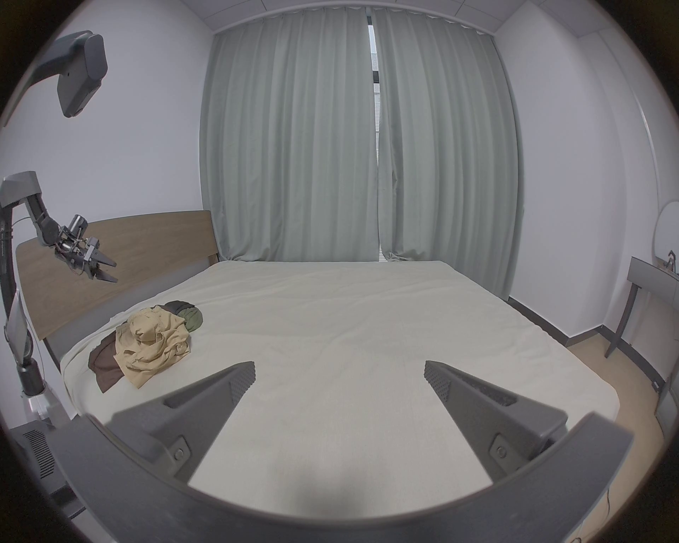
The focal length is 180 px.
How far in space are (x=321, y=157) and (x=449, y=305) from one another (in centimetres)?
128.7

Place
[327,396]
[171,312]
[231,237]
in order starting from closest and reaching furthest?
1. [327,396]
2. [171,312]
3. [231,237]

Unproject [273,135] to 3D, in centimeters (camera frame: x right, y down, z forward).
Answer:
(-50.2, -105.7, 116.8)

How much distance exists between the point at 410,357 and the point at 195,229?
1.643 m

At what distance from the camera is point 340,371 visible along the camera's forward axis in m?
0.423

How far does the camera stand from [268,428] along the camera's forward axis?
27.5cm

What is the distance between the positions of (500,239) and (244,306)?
194.4 centimetres

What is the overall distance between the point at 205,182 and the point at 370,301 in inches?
65.67

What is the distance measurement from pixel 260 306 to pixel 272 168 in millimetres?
1098

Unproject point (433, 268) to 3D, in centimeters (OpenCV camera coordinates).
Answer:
(69.2, -3.0, 125.0)

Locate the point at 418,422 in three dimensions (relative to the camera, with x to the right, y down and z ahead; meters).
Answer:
(0.154, 0.291, 0.277)

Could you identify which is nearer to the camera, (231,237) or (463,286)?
(463,286)

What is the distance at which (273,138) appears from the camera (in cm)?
117.8

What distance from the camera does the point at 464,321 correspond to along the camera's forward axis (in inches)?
23.36

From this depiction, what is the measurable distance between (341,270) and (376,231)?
453mm

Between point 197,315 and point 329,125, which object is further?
point 329,125

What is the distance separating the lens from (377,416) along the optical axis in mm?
300

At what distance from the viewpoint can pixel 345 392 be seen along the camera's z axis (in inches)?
14.28

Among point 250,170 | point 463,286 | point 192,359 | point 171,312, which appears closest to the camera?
point 192,359

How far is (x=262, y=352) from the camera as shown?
48.7 centimetres

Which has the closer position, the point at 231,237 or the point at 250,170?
the point at 250,170

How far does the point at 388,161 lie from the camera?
120.9 centimetres

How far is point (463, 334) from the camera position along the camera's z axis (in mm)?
520
